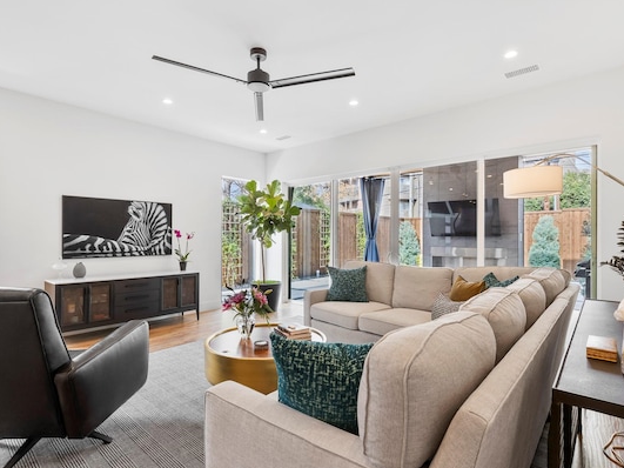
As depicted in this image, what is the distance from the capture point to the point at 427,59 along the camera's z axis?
3.17 m

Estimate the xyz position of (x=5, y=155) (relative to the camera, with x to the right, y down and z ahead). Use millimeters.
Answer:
(-3363, -854, 3891)

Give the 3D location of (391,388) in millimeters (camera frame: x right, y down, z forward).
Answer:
(183, 354, 809)

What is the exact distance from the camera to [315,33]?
279 cm

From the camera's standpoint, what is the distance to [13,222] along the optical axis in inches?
155

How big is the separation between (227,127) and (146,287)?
249 centimetres

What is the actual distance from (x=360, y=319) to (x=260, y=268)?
3665 millimetres

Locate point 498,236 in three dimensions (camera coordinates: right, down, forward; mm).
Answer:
(2186, 37, 4157)

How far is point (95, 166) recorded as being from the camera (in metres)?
4.58

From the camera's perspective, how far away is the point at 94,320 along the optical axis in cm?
416

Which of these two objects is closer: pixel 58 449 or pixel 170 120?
pixel 58 449

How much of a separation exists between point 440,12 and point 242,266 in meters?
5.01

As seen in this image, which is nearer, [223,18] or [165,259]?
[223,18]

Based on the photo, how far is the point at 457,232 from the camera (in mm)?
4508

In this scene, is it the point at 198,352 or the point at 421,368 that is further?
the point at 198,352

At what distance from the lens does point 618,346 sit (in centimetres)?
145

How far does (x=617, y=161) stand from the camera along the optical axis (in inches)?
132

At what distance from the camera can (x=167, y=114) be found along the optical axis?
4633mm

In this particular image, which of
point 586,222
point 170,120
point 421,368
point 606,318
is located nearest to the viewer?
point 421,368

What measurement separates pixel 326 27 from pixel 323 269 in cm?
421

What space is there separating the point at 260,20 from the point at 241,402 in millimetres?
2564

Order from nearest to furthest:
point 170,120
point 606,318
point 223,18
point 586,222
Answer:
point 606,318
point 223,18
point 586,222
point 170,120

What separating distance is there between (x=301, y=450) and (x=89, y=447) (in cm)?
167
